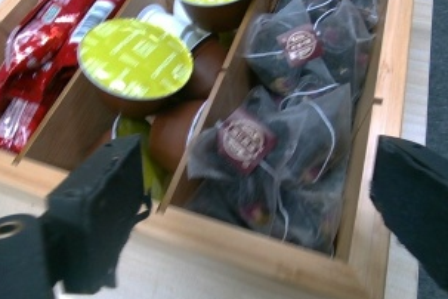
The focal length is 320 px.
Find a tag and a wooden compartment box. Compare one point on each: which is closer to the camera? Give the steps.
Tag: at (246, 139), depth ≈ 14.3 cm
Wooden compartment box: at (345, 276), depth ≈ 10.5 cm
Comparison: 10.5 < 14.3
Closer: wooden compartment box
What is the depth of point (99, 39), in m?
0.153
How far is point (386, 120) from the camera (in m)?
0.132
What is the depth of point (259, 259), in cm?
11.0
